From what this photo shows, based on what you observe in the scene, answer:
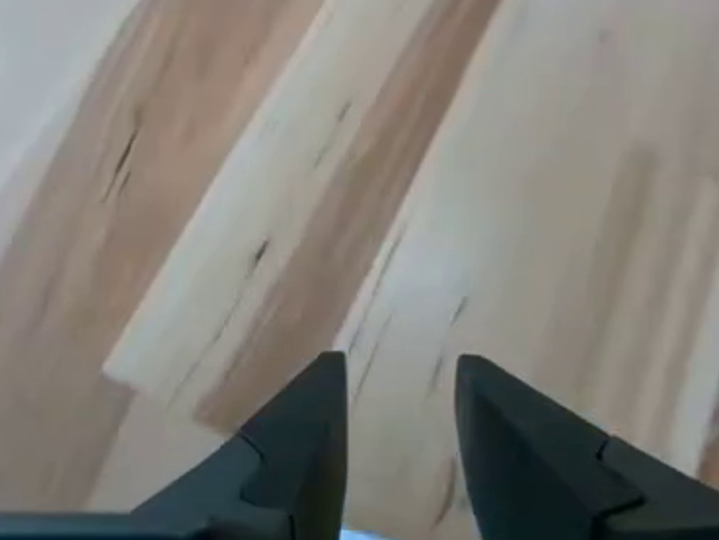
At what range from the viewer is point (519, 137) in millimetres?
167

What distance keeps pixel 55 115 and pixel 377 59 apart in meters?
0.084

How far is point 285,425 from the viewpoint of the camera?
7.6 cm

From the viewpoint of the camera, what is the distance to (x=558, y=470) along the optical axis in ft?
0.223

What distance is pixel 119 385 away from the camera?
13.8cm

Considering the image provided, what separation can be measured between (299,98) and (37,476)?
0.108 meters

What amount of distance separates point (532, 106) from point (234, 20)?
0.084 metres

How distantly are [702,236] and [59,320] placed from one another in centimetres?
15.9

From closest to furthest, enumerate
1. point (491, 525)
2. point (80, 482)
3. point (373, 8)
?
point (491, 525)
point (80, 482)
point (373, 8)

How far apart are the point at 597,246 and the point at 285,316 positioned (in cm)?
8.0

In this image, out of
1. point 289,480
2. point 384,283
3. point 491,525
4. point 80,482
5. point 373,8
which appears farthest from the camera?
point 373,8

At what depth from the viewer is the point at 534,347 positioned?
15.0 cm

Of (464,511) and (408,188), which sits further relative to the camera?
(408,188)

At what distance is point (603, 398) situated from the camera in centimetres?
14.7

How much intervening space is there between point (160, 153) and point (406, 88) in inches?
2.59

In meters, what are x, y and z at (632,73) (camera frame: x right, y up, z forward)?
(0.076, 0.055, 0.177)

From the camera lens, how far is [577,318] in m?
0.153

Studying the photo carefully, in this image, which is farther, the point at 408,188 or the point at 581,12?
the point at 581,12

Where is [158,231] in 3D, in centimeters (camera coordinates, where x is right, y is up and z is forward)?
(-4.8, 0.9, 15.0)

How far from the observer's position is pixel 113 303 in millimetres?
143

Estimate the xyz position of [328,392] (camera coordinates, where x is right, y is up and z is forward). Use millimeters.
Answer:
(-4, -17, 88)

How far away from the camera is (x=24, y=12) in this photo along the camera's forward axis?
0.541 feet

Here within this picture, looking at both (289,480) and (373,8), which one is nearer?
(289,480)
